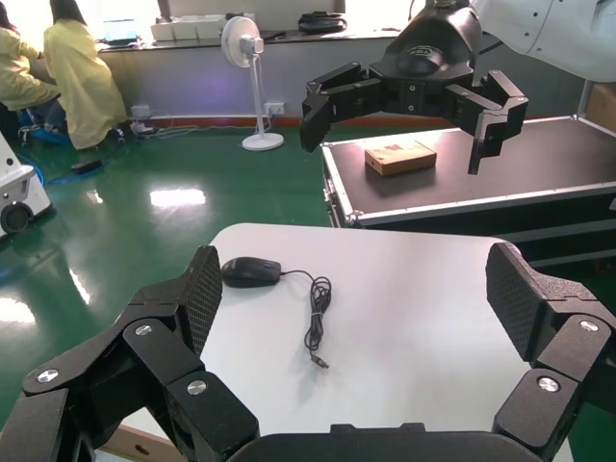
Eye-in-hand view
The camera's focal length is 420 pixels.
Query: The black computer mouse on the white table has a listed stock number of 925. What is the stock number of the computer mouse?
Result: 925
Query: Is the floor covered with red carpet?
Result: No, it's green and shiny.
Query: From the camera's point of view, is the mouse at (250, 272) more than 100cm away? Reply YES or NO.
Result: NO
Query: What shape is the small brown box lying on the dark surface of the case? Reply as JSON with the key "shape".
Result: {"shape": "rectangular"}
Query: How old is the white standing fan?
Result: The photo doesn't show how old the fan is, so I can't tell.
